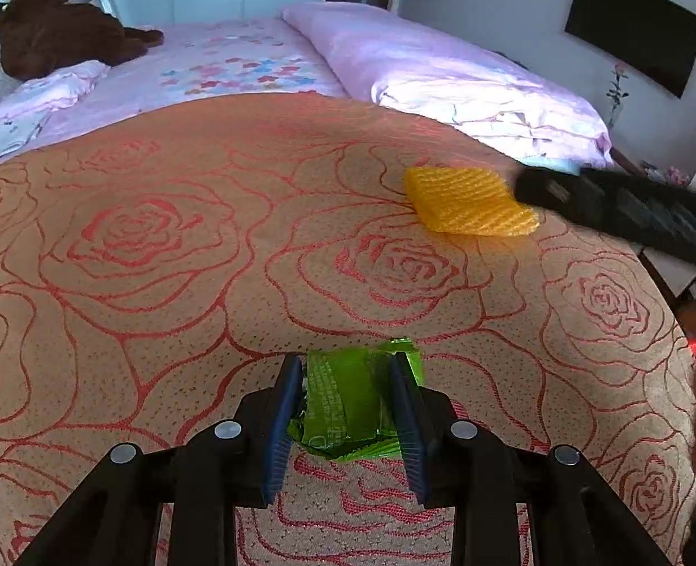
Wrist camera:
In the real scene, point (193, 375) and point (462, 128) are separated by 27 inches, point to point.
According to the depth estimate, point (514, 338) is 6 inches from the camera.
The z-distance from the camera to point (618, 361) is 6 inches.
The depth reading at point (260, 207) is 8 inches.
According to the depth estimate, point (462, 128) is 25 inches from the camera.
